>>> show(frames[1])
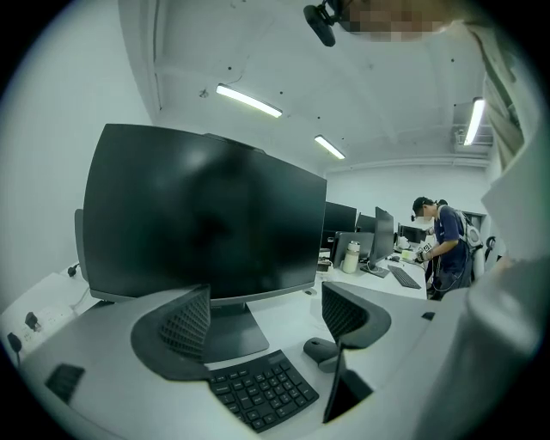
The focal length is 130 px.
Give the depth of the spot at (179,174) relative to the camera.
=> 0.18 meters
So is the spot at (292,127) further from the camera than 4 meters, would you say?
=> no
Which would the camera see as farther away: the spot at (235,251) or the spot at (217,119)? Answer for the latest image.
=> the spot at (217,119)
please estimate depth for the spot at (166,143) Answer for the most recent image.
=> 0.16 meters
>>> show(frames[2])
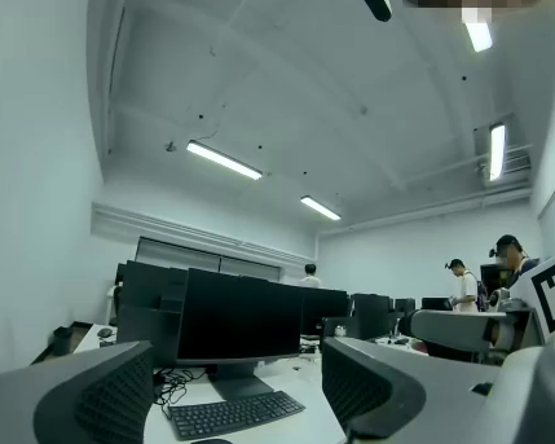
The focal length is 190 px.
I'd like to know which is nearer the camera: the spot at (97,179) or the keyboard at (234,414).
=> the keyboard at (234,414)
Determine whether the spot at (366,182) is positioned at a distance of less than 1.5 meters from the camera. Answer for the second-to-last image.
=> no
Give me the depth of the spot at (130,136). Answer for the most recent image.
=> 2.70 meters
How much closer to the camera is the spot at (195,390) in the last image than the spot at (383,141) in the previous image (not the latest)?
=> 2.10 meters
